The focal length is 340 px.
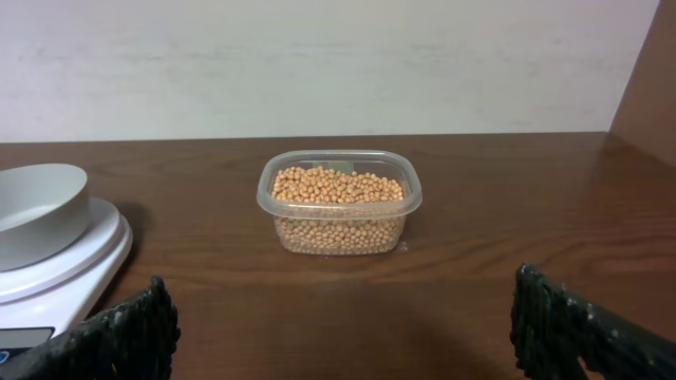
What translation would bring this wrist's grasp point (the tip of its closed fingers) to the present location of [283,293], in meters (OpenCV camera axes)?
(-0.046, 0.062, 0.219)

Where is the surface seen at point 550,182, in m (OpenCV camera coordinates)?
(0.310, -0.008, 0.488)

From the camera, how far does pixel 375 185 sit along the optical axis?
376 millimetres

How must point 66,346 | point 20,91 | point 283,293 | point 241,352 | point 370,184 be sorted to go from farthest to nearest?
point 20,91, point 370,184, point 283,293, point 241,352, point 66,346

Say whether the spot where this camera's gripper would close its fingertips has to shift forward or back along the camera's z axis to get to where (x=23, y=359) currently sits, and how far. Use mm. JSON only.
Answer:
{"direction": "back", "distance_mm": 32}

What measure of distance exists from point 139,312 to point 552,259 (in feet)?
1.27

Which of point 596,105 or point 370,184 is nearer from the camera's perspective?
point 370,184

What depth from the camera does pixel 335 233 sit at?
0.33 m

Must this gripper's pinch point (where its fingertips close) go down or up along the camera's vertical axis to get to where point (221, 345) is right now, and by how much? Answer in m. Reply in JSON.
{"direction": "down", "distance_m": 0.090}

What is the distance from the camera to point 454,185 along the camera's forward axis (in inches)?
18.97

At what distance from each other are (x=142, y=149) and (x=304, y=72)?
1.000 ft

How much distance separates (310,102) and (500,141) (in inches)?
13.57

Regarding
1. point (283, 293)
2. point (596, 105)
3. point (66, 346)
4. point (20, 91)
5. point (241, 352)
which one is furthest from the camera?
point (596, 105)

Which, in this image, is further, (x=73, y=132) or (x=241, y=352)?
(x=73, y=132)

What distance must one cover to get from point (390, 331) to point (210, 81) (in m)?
0.48

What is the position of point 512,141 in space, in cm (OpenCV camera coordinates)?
(31.8, -8.2, 60.9)

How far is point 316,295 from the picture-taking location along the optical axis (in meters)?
0.31

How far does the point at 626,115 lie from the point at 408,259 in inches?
22.48

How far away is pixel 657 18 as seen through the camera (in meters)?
0.56

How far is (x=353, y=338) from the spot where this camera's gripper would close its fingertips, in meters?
0.20

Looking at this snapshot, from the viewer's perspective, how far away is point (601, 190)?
1.538 ft

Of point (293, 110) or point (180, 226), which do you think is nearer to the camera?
point (180, 226)

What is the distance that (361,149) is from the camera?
0.58m

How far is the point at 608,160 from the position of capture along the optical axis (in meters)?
0.55

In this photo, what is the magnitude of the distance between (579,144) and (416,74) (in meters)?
0.32

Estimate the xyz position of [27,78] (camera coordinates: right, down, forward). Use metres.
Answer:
(-0.490, -0.175, 0.543)

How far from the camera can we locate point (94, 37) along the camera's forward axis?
0.52 metres
